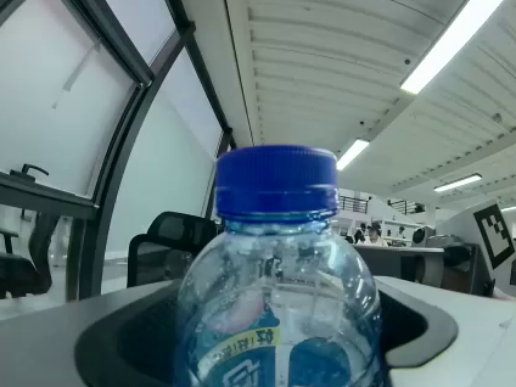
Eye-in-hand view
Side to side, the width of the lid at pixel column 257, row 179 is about 1.2 inches.
